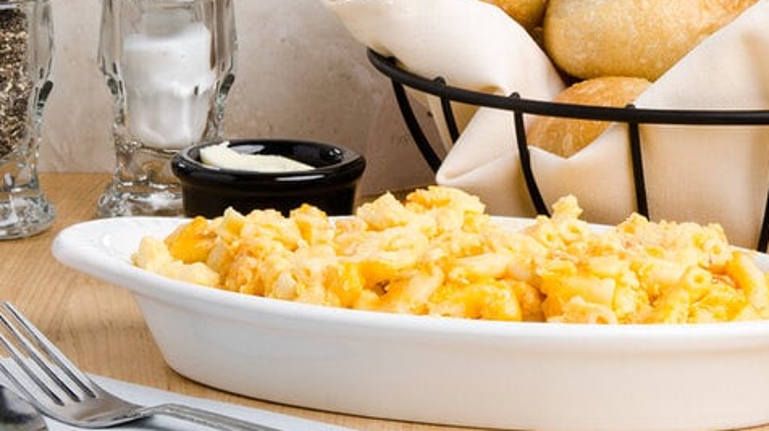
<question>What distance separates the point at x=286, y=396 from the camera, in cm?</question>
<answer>approx. 70.0 cm</answer>
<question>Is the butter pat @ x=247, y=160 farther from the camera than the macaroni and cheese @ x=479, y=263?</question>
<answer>yes</answer>
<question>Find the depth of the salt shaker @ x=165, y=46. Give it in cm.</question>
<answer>approx. 91.7 cm</answer>
